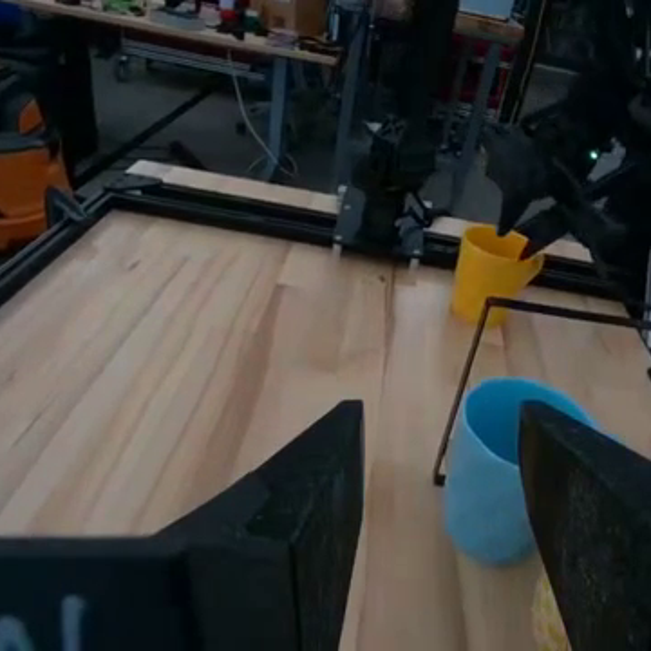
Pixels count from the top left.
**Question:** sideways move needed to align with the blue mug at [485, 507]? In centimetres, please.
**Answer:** 4.4 right

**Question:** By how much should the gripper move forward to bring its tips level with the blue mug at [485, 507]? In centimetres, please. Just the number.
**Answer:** 21.3

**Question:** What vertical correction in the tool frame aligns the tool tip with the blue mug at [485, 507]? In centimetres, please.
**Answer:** 17.5 down

